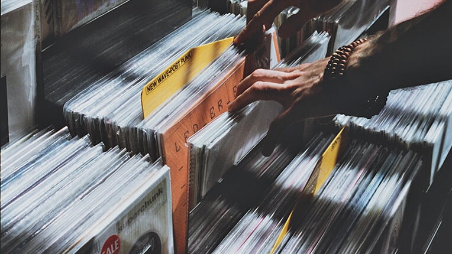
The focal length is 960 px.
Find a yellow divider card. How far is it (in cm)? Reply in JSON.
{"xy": [179, 74], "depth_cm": 146.4}
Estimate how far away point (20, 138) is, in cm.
136.9
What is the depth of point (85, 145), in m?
1.401
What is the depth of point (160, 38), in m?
1.597
